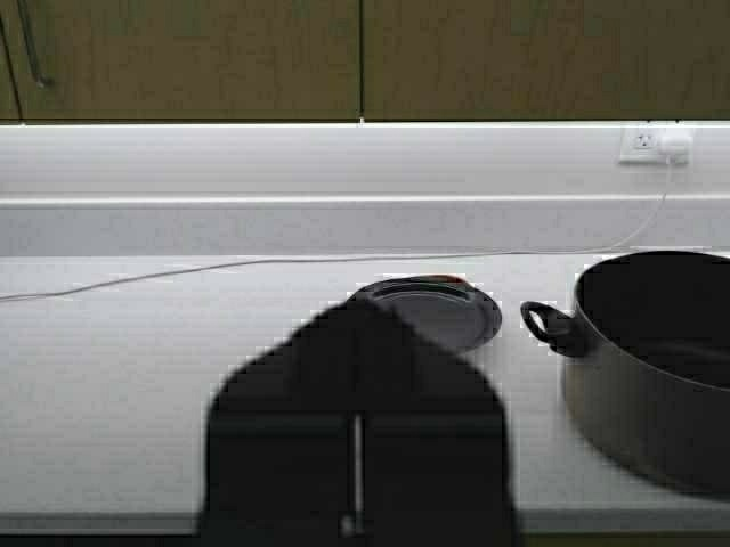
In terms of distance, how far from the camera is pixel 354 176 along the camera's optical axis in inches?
45.63

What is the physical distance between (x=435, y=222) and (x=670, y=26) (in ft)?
1.61

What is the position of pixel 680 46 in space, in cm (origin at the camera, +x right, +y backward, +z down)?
(31.7, -76.0, -25.1)

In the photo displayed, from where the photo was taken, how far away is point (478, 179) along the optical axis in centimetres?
116.5

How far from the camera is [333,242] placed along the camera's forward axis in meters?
1.19

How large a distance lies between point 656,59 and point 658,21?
0.123 ft

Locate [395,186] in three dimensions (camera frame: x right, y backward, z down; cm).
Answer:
(4.7, -116.7, -16.8)

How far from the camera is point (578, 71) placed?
30.31 inches

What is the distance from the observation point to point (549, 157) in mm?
1150

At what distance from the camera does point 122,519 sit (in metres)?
0.72

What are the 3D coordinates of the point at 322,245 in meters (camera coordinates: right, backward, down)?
(-0.067, -1.186, -0.078)

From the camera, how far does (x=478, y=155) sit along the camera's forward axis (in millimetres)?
1147

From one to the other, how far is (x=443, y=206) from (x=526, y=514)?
571 millimetres

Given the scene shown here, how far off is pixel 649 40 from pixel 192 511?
641mm

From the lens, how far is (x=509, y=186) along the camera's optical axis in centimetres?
116.9

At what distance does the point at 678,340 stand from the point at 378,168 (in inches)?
19.53

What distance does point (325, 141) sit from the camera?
1.14 metres
